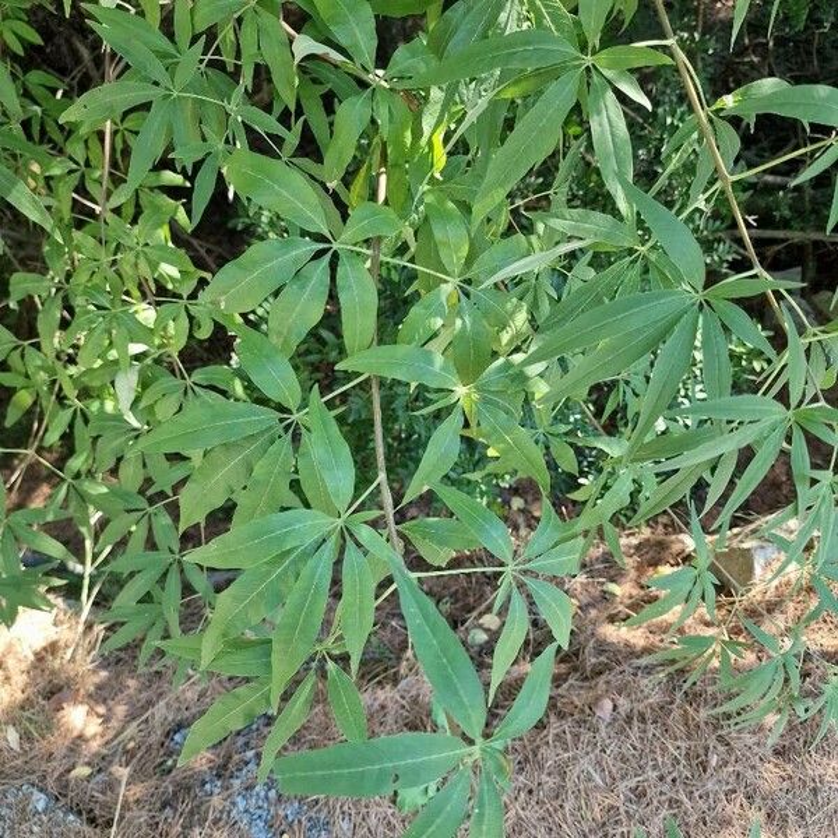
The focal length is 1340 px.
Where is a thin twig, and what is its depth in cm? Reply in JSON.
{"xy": [376, 388], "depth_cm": 80.1}
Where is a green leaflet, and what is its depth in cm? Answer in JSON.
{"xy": [370, 766], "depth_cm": 61.6}
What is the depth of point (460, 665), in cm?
63.5
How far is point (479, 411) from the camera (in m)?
0.78
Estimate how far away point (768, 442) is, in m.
0.72
